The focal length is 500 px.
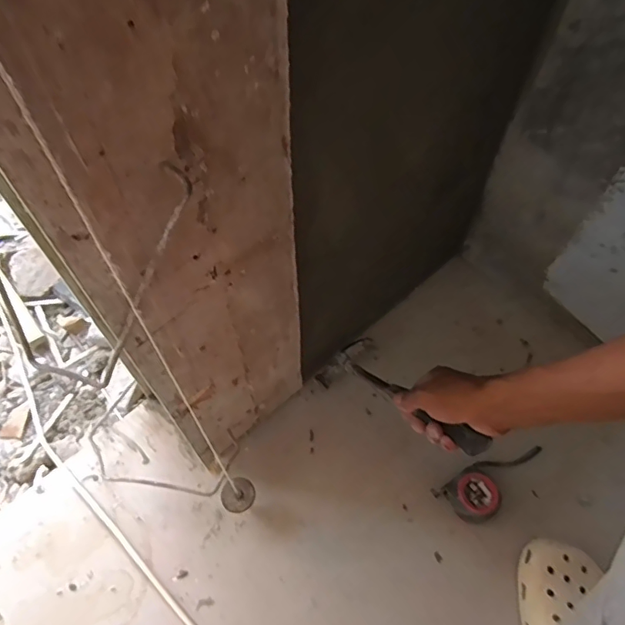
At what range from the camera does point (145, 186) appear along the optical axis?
285 millimetres

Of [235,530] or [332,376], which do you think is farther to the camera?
[332,376]

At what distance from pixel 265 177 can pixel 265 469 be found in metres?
0.446

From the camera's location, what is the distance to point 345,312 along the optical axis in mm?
695

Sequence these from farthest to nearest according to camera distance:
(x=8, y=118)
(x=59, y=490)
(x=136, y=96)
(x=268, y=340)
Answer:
(x=59, y=490)
(x=268, y=340)
(x=136, y=96)
(x=8, y=118)

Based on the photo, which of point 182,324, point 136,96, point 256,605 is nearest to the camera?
point 136,96

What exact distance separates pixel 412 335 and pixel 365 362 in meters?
0.090

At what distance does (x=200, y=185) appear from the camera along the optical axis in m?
0.315

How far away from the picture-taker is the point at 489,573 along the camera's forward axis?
610mm

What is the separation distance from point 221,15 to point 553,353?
2.309 feet

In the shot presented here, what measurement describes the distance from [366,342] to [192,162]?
1.509 feet

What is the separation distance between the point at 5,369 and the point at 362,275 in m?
0.605

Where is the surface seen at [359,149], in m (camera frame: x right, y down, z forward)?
(0.043, -0.152, 0.464)

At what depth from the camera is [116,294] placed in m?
0.326

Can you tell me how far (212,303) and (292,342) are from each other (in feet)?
0.633

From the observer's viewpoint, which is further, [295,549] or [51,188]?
[295,549]

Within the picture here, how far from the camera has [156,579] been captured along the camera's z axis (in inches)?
23.88

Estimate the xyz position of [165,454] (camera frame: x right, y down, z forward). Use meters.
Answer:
(-0.204, 0.197, 0.689)

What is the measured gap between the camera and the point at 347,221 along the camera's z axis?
21.13 inches

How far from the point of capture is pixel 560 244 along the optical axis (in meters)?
0.714

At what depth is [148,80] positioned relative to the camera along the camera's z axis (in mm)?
242

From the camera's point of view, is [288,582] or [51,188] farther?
[288,582]

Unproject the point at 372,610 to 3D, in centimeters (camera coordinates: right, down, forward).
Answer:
(7.1, 35.7, 59.4)
